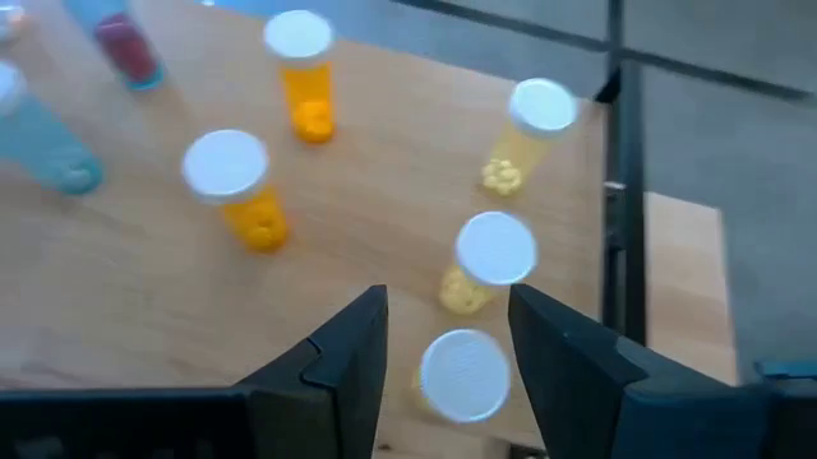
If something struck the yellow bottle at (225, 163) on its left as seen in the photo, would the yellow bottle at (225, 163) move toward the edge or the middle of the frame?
The middle

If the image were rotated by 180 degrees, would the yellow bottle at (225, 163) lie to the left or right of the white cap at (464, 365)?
Right

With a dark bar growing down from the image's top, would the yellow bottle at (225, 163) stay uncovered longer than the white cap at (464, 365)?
No

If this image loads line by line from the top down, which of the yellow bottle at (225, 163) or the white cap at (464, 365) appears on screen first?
The yellow bottle

